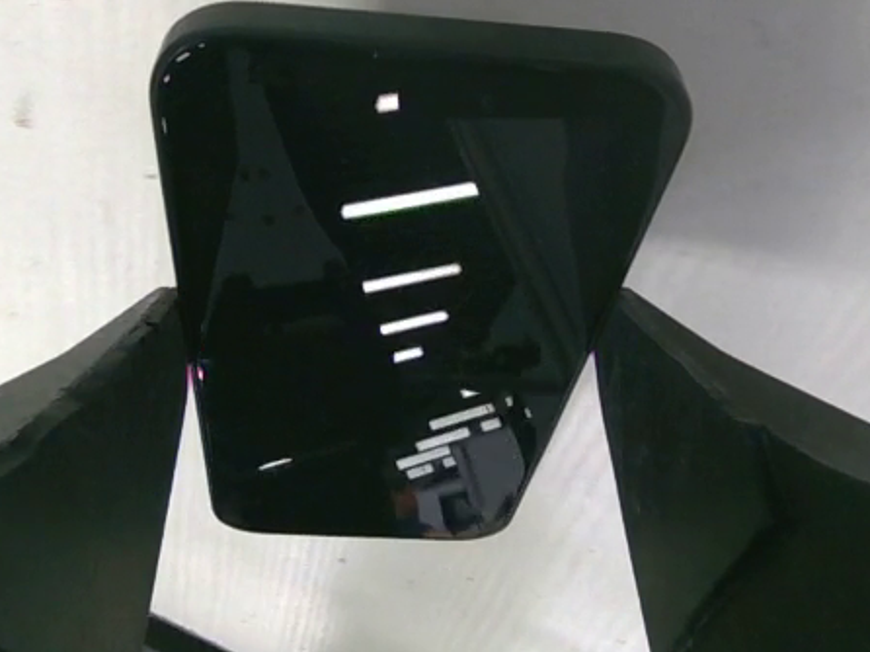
The true width of the black phone at (416, 256) is 2.8 inches.
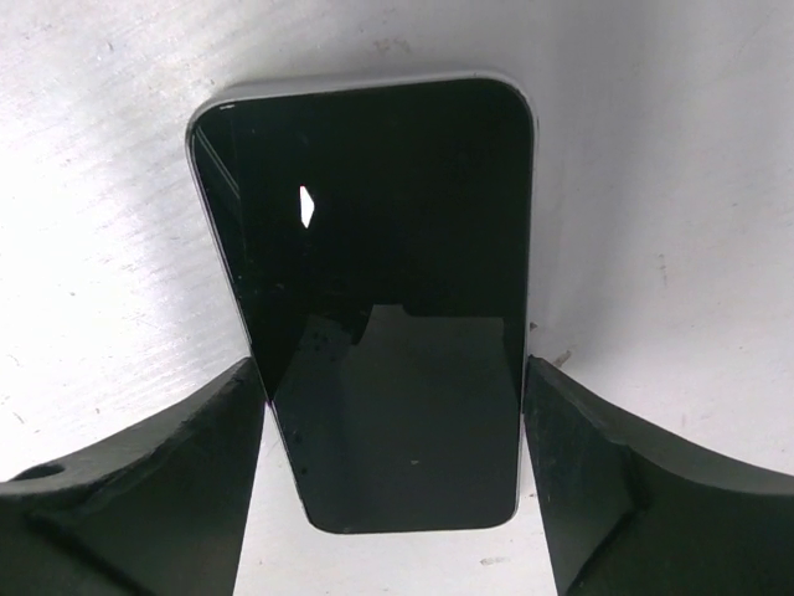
The true width of the phone at (395, 298) is 2.6 inches.
